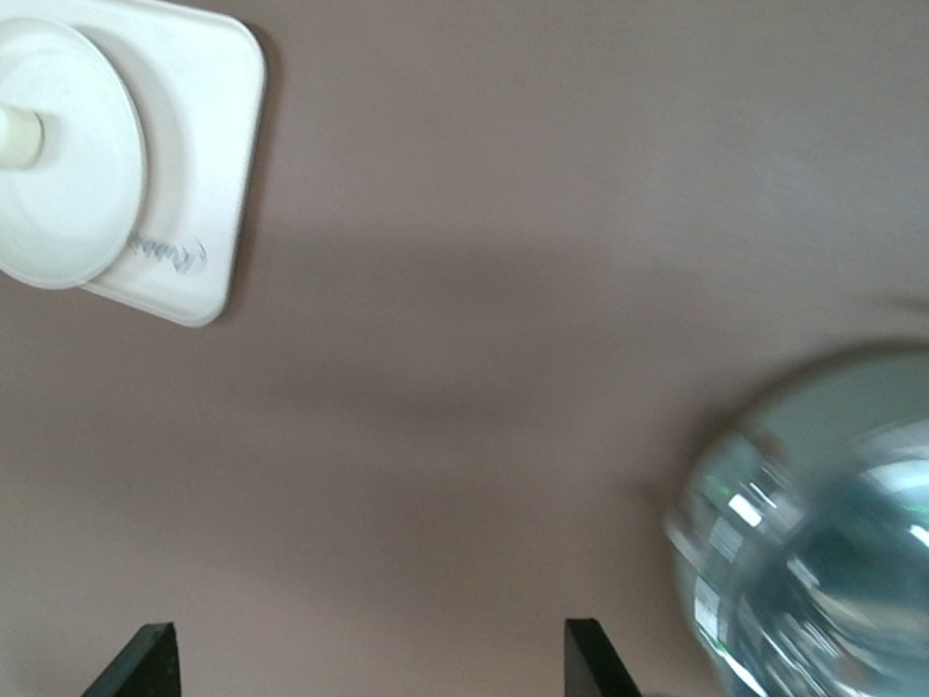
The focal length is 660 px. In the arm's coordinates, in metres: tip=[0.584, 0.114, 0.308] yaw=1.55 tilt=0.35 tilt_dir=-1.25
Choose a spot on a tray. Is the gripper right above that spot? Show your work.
Tray: at (214, 171)
Going straight down, the gripper lands at: (542, 381)
Error right in the image ≈ -0.242 m
Error up in the image ≈ 0.146 m
Image right, in the arm's axes = (cos(yaw), sin(yaw)) = (cos(1.55), sin(1.55)) = (0.021, 1.000)
Image up, in the arm's axes = (-sin(yaw), cos(yaw)) = (-1.000, 0.021)
Move = error right · image right + error up · image up = -0.242 · (0.021, 1.000) + 0.146 · (-1.000, 0.021) = (-0.151, -0.239) m
New position = tip + move = (0.584, 0.114) + (-0.151, -0.239) = (0.433, -0.125) m
Distance to move = √((-0.151)² + (-0.239)²) = 0.283 m
Lined up (within 0.02 m)? 0.283 ≥ 0.02, so no
